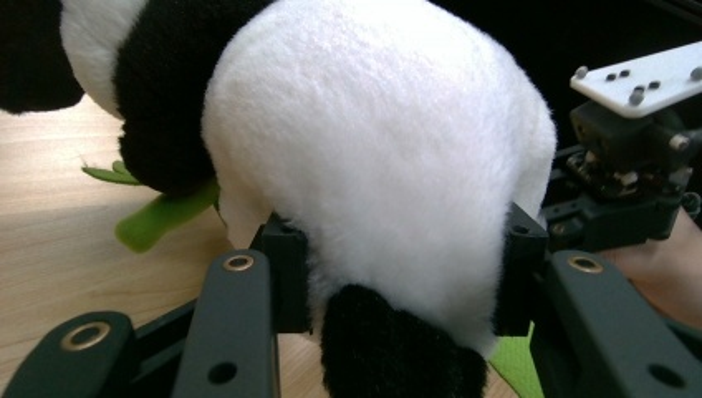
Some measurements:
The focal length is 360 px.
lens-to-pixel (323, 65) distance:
7.5cm.
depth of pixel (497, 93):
7.7cm.
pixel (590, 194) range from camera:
20.9cm.
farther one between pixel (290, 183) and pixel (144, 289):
Pixel (144, 289).
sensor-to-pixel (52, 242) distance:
18.5cm.
